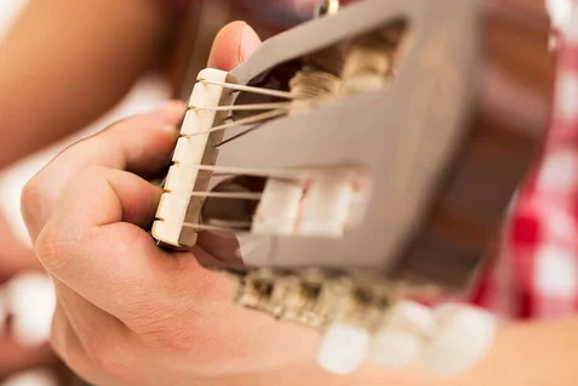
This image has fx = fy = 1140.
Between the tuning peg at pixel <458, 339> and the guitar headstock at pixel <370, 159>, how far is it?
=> 60 millimeters
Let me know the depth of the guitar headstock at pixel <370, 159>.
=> 323 millimeters
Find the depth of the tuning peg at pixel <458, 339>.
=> 333 millimeters
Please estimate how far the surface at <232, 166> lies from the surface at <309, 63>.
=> 43 millimeters
